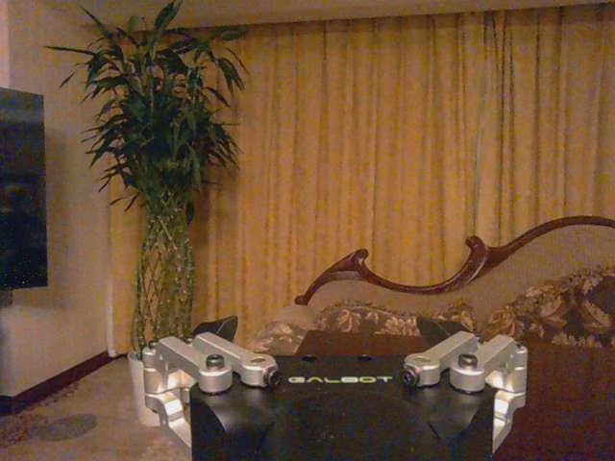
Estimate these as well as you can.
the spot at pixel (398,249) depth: 246 centimetres
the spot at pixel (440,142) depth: 238 centimetres
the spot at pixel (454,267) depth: 238 centimetres
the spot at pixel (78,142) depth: 240 centimetres
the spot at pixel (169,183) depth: 192 centimetres
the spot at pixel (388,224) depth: 246 centimetres
